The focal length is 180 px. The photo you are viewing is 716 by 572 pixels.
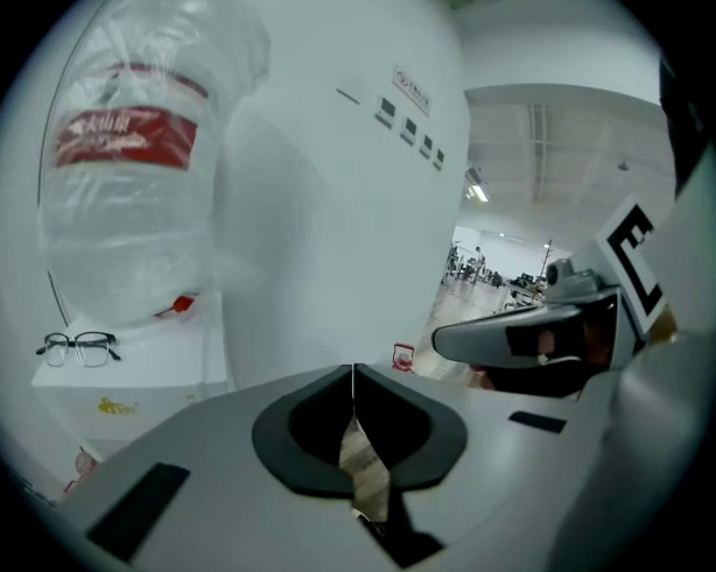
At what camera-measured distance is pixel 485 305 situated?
11.080 feet

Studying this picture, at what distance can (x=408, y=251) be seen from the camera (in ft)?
2.359

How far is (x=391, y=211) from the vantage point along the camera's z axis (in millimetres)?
578

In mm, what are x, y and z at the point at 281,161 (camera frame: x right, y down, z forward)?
(-165, -273, 317)

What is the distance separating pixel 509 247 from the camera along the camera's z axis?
157.57 inches

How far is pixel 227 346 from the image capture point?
0.373 metres

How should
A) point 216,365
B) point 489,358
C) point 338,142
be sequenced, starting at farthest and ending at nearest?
point 338,142
point 216,365
point 489,358

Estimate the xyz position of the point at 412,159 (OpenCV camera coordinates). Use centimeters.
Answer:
(20.3, -47.1, 55.5)

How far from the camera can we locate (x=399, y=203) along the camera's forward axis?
0.588m

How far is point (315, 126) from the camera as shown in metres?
0.326

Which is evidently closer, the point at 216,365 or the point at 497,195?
the point at 216,365

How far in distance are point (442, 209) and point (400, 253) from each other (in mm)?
379

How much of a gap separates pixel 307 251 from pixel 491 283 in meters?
5.945

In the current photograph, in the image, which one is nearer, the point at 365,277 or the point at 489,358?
the point at 489,358

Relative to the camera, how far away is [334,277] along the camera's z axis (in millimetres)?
519

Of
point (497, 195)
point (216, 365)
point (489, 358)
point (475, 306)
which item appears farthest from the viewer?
point (497, 195)

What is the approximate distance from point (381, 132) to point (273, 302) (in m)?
0.592

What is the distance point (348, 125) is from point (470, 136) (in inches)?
137.10

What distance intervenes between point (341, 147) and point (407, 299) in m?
0.694

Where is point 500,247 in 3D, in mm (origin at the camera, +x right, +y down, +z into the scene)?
(4030, -1079, 4138)

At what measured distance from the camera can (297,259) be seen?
42.7 cm

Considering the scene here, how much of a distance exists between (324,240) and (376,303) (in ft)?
1.119

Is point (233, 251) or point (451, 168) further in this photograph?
point (451, 168)
